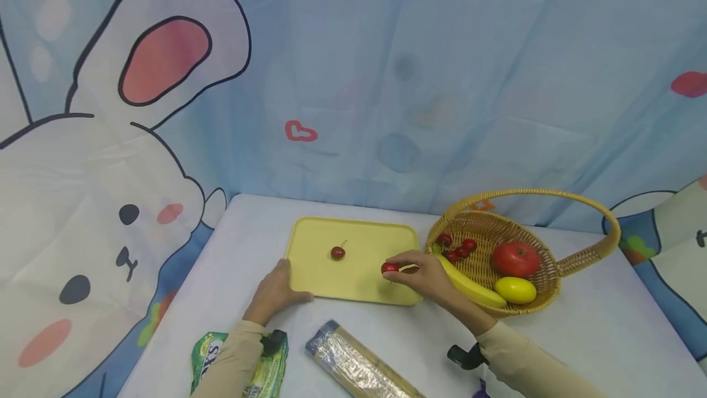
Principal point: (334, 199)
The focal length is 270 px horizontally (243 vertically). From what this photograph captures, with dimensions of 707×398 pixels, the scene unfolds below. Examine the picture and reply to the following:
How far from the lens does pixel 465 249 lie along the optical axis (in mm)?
628

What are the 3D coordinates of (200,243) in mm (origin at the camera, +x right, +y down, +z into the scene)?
(-316, 116, 639)

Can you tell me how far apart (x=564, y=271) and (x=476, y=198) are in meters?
0.266

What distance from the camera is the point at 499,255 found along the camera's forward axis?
58.4 cm

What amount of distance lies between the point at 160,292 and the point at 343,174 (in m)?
0.475

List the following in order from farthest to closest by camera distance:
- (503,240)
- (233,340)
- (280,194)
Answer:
(280,194)
(503,240)
(233,340)

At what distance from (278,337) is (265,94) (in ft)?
1.651

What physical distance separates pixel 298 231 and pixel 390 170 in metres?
0.280

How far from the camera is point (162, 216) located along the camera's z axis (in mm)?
528

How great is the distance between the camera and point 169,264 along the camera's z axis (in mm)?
562

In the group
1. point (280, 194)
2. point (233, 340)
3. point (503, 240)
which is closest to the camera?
point (233, 340)

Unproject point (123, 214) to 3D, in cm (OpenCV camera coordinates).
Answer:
(-35.2, 2.8, 45.2)

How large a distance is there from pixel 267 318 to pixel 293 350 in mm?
103

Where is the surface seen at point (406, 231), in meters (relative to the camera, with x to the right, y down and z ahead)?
(0.184, 0.091, 0.691)

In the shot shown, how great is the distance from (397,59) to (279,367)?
0.616m

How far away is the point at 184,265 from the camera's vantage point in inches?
23.64

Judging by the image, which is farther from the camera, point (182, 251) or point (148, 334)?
point (182, 251)

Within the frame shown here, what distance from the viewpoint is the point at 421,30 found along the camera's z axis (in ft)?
1.341

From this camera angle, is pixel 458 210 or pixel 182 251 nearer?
pixel 458 210

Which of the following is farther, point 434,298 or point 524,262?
point 524,262

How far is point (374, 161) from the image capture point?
61.3cm

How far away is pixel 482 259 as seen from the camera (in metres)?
0.634

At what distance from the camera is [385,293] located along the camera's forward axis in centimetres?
58.4
